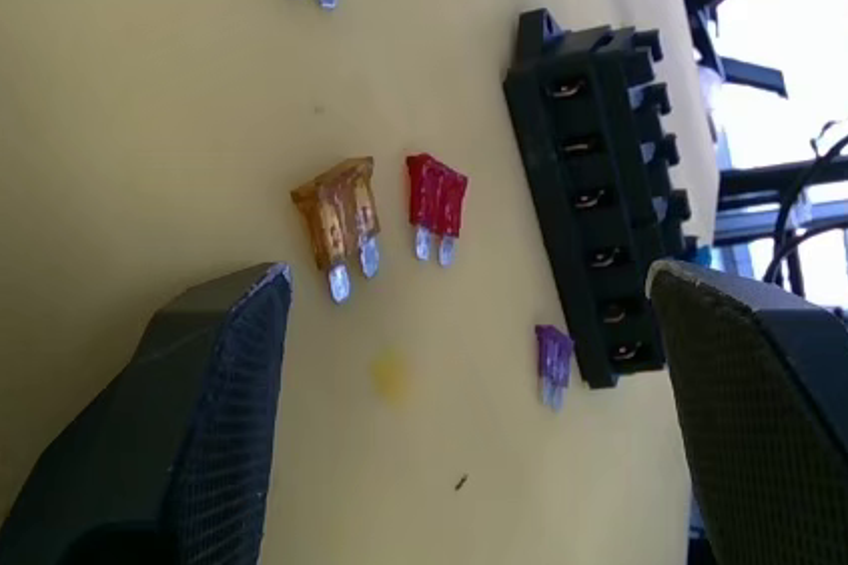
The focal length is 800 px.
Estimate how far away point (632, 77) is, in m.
0.195
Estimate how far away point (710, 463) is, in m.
0.082
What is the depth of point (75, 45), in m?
0.084
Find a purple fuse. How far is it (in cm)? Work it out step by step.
Location: (552, 343)
Endpoints: (553, 326), (558, 408)
Apparent size = √((558 − 553)² + (408 − 326)²) = 82 px
Real size ≈ 2.1 cm
Depth = focal length × real size / apparent size = 800 × 2.1 / 82 = 20.5 cm
